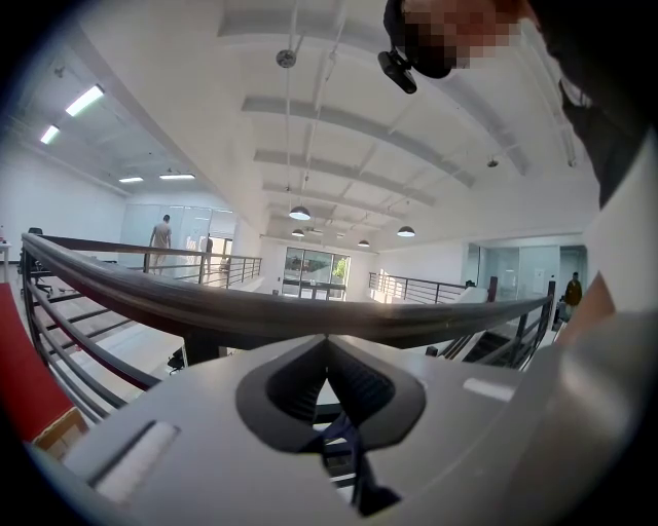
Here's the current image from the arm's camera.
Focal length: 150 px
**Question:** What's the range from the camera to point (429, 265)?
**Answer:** 185 inches

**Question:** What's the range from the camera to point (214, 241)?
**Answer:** 174 inches

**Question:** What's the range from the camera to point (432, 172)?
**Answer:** 124 inches

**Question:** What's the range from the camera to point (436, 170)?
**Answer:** 119 inches

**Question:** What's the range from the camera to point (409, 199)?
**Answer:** 174 inches

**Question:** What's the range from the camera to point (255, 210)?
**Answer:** 187 inches

